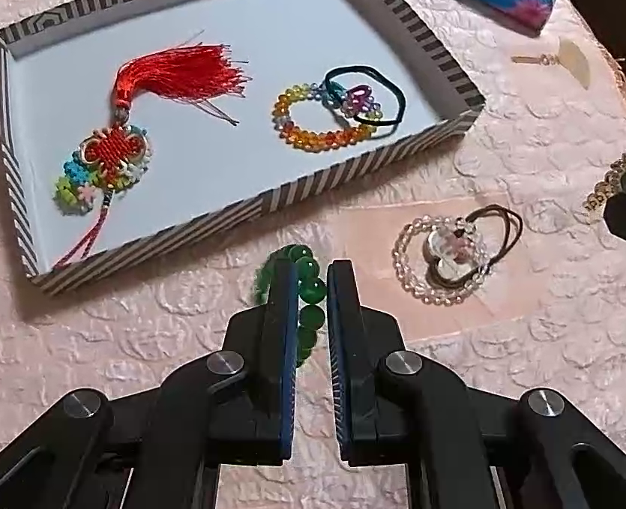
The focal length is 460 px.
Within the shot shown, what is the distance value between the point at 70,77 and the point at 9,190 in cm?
12.7

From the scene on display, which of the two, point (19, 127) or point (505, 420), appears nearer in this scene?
point (505, 420)

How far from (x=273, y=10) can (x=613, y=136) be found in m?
0.349

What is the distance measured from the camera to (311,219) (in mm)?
301

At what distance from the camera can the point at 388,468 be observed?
0.825ft

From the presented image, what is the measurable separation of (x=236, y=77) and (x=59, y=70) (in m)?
0.150

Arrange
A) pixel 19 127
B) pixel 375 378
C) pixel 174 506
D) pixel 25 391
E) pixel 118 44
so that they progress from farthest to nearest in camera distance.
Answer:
pixel 118 44, pixel 19 127, pixel 25 391, pixel 375 378, pixel 174 506

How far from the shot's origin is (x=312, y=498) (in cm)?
24.1

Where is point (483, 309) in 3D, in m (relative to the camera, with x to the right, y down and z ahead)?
(0.113, 0.040, 0.294)

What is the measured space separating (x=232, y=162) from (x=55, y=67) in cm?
17.9

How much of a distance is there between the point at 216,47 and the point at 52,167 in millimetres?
160

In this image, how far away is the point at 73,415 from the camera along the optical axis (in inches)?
2.65

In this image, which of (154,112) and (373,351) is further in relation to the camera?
(154,112)

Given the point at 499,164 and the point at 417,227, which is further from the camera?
the point at 499,164

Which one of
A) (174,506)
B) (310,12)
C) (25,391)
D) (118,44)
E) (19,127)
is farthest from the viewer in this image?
(310,12)

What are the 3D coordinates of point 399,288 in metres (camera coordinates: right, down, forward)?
(0.055, 0.022, 0.292)

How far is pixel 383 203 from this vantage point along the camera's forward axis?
0.313m

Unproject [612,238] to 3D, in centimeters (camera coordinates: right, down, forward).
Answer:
(24.9, -0.2, 32.9)

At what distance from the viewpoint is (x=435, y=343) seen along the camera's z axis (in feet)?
0.922

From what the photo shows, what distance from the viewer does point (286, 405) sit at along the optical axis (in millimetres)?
81

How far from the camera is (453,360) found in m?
0.277

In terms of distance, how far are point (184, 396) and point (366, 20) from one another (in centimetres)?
38.6

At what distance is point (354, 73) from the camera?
0.349 meters
